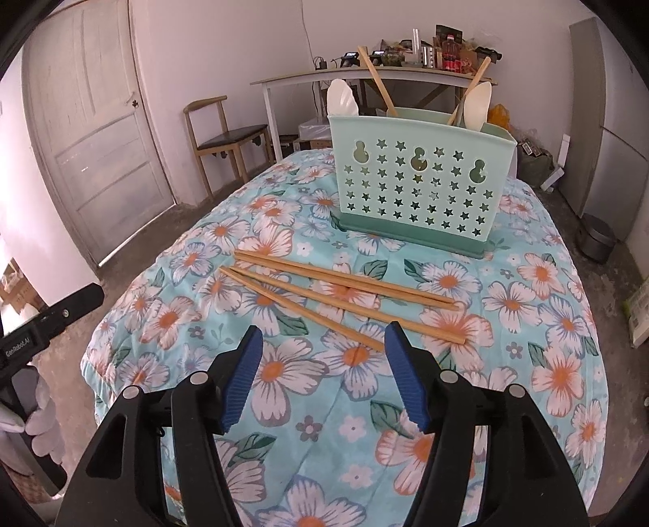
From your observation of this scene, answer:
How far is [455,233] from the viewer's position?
0.806 feet

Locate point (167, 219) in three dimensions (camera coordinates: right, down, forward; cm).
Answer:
(-108.2, -33.8, 149.2)

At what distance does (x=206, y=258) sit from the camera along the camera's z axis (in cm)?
27.3

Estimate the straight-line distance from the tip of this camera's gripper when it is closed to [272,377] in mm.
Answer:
69

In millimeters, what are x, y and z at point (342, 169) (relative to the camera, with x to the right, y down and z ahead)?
(23, -106, 254)

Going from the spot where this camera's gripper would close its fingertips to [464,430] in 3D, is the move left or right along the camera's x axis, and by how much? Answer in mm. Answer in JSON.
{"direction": "right", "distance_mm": 37}

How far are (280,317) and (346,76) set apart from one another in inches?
44.31

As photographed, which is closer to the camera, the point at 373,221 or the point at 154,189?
the point at 373,221

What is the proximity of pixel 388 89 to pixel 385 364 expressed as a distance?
2281 mm

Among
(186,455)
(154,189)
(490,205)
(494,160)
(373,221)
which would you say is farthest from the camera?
(154,189)

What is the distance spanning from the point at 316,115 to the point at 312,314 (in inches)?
105.18

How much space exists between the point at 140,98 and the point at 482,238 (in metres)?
1.96

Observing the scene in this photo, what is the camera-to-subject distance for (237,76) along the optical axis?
1.41 m

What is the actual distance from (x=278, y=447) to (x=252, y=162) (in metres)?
2.09

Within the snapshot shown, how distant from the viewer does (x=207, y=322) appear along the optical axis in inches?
8.34

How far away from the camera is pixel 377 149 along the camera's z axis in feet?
0.72

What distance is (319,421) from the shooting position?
0.14 m

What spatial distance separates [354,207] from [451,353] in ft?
0.64

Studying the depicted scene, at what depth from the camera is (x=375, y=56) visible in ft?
3.37

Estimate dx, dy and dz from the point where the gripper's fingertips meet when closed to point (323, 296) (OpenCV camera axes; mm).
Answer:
(1, -11, 92)

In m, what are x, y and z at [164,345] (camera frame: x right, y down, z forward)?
(-0.148, 0.074, 0.195)

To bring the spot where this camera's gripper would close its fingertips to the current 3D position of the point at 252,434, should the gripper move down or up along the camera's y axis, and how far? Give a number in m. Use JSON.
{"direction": "down", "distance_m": 0.077}

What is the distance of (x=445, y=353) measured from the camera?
168mm

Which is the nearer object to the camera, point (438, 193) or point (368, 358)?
point (368, 358)

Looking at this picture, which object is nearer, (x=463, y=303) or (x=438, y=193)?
(x=463, y=303)

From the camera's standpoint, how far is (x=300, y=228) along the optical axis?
11.23 inches

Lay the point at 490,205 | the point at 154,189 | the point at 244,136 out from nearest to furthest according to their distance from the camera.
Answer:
the point at 490,205, the point at 244,136, the point at 154,189
